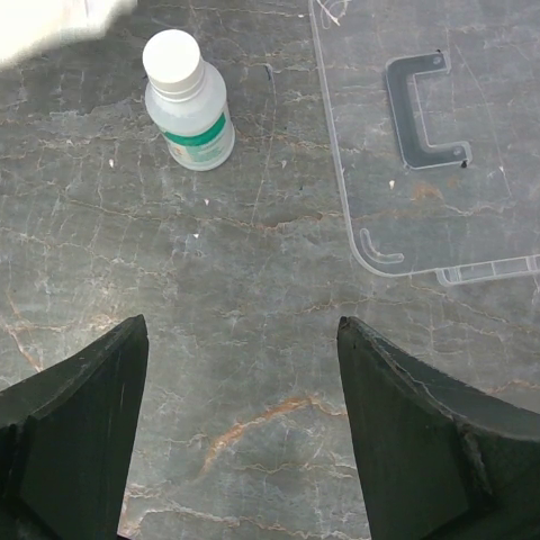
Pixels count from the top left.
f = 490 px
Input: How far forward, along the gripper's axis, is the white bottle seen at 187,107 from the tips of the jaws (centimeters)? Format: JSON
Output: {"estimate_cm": 14.7}
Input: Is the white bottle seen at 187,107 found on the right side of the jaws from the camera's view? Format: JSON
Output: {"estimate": false}
